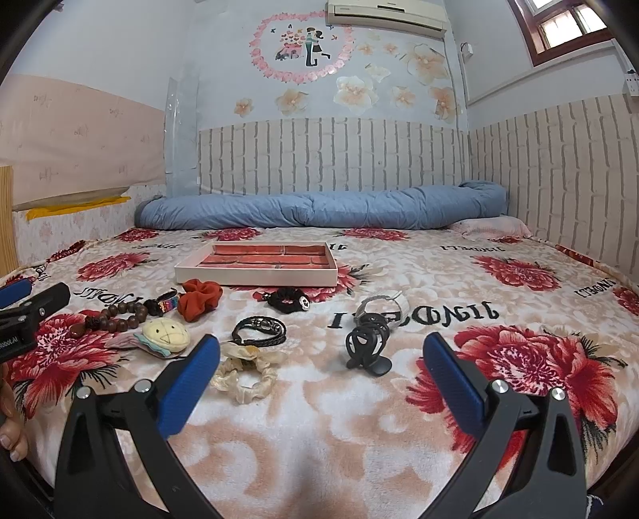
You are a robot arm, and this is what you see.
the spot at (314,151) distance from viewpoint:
55.4 inches.
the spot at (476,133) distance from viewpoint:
47.5 inches.
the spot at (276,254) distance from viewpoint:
26.3 inches.
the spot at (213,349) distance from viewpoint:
4.0 inches.
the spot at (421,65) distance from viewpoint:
46.3 inches.
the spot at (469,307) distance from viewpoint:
13.8 inches.
